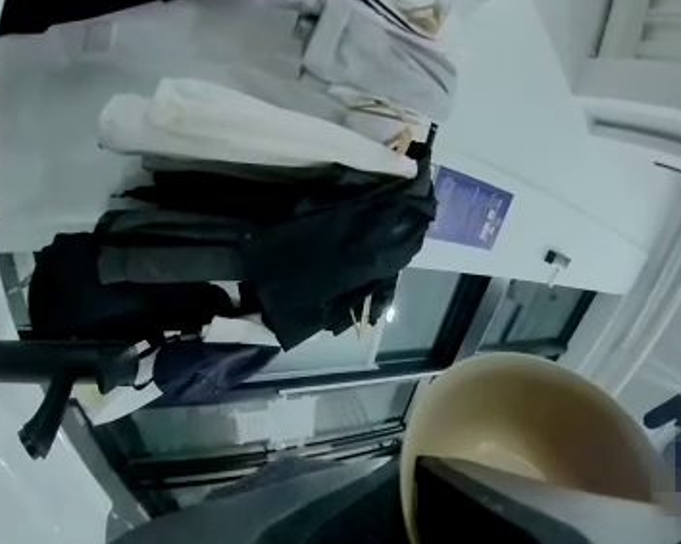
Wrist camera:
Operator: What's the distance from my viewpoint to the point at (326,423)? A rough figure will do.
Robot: Approximately 2.12 m.
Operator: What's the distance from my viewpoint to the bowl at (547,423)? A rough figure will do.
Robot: Approximately 0.10 m.
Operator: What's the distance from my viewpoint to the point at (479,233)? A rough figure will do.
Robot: Approximately 1.28 m.
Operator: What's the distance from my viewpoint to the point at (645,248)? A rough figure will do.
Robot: Approximately 1.99 m.
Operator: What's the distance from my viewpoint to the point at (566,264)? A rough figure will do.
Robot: Approximately 1.50 m.
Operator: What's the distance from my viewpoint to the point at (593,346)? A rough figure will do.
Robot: Approximately 2.55 m.
